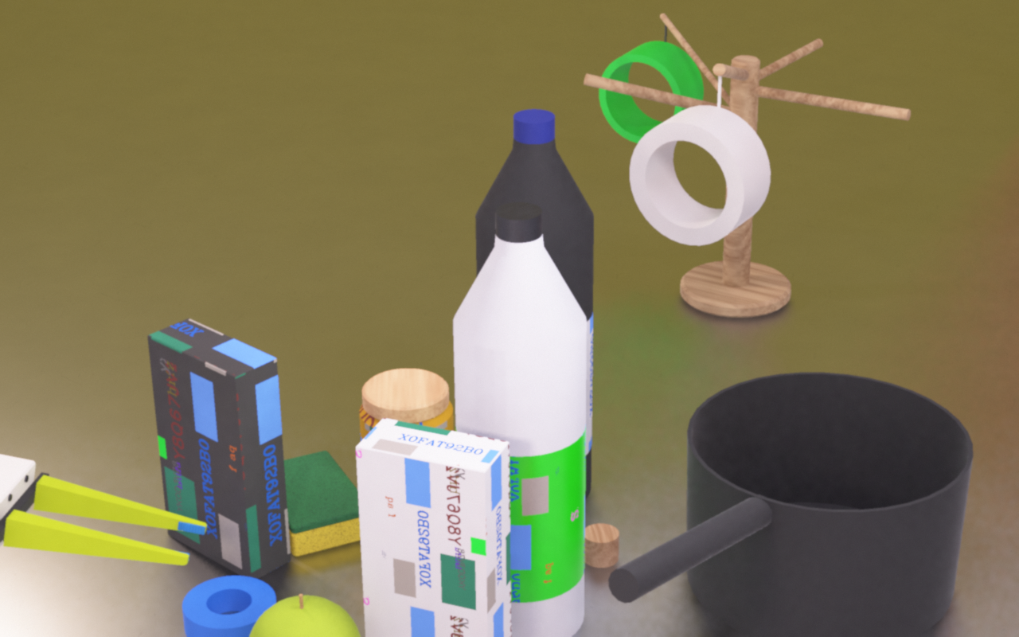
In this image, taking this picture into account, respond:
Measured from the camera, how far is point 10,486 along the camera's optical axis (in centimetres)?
124.7

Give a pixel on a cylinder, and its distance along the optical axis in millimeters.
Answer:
(601, 545), 1417 millimeters

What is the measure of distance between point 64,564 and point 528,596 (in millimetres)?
365

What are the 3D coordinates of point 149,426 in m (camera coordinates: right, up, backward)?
(-0.304, -0.091, -1.625)

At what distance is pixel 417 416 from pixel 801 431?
0.29 meters

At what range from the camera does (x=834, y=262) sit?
1.91 meters

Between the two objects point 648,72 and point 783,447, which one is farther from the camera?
point 648,72

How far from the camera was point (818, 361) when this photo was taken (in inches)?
67.67

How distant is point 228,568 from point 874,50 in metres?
1.39

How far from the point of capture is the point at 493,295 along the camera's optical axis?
123.8cm

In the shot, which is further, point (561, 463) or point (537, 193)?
point (537, 193)

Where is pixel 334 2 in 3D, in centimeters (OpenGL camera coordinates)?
(-24.7, 44.6, -272.3)

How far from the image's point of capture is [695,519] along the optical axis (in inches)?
53.69

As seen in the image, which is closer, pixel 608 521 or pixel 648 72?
pixel 608 521

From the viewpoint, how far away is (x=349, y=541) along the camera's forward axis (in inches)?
57.30

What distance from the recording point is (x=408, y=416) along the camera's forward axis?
56.97 inches

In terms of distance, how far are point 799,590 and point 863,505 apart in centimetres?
19.5

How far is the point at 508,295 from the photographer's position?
1233 millimetres
